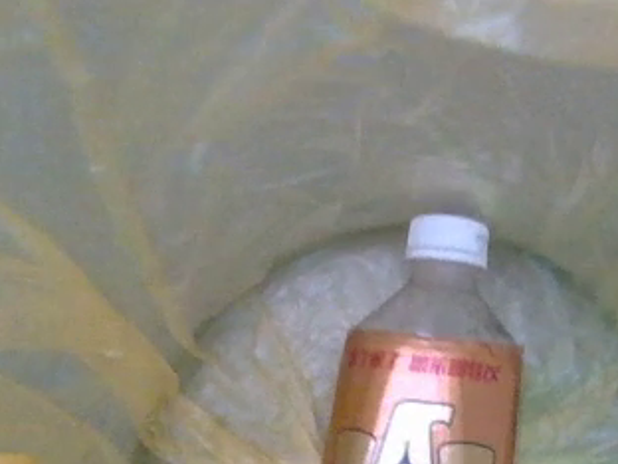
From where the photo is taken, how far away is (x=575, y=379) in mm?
294

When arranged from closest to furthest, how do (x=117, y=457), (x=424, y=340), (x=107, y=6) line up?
(x=107, y=6)
(x=424, y=340)
(x=117, y=457)

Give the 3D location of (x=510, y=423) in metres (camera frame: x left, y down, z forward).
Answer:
(-0.057, 0.054, 0.217)

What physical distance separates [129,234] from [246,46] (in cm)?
8.0

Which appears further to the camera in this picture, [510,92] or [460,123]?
[460,123]

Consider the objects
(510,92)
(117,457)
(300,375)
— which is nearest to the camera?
(510,92)

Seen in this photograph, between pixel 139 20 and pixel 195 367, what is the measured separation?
209mm

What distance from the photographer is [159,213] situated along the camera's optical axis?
0.213m

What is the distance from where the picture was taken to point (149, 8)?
0.134 m

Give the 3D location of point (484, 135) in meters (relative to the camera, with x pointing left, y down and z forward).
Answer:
(-0.045, -0.024, 0.194)

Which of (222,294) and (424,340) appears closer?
(424,340)

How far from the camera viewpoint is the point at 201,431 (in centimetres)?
32.2

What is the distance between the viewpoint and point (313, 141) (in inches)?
7.77

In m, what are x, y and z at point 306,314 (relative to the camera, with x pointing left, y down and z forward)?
(0.000, 0.033, 0.325)

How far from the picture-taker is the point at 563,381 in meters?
0.294

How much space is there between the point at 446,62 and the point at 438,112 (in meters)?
0.024

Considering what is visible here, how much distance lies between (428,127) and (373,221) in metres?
0.060

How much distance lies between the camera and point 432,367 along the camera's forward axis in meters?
0.209

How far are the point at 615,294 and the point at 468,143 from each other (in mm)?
104

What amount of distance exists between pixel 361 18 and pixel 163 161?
0.067 meters

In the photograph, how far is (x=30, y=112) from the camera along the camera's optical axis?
149 mm

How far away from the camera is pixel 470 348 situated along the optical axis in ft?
0.699
